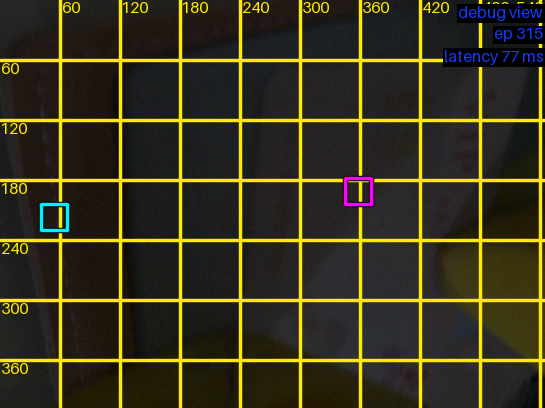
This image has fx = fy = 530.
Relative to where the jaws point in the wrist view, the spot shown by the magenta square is 0.03 m up.
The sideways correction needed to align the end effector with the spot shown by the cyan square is 0.02 m left.
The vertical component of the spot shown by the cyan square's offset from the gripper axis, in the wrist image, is 0.04 m up.
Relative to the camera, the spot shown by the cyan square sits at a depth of 0.07 m.
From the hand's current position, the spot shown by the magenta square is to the right.
